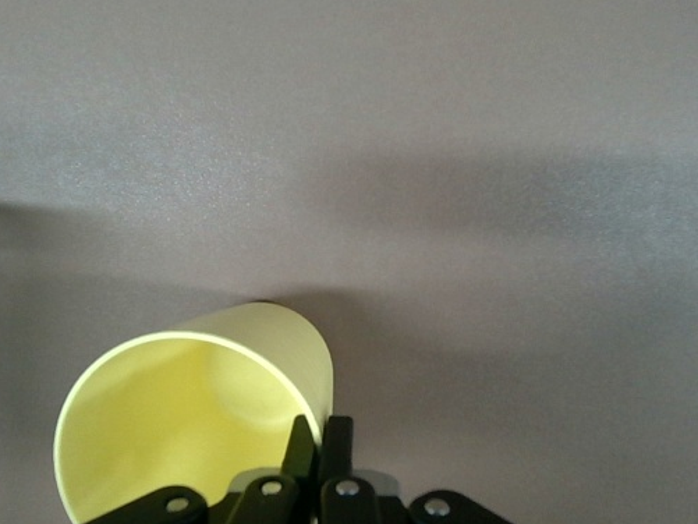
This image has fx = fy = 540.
1. Estimate how far the spot at pixel column 369, row 220 lies from the spot at pixel column 287, row 48 in the physical scene. Measure in centimeters.
~7.4 cm
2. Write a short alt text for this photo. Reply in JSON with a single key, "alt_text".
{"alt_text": "A pale yellow cup on a plain grey surface, with black gripper fingers at its rim"}
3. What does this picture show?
An empty pale yellow cup is on a grey surface, with the black fingers of a gripper in front of it at the bottom of the view.
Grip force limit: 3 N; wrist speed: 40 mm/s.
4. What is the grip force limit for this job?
3 N
5. I'd like to know the distance between the spot at pixel column 77, row 346 and the yellow cup near column 177, row 418. Measure in centimeters.
~6.1 cm
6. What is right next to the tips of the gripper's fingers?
the rim of a yellow cup
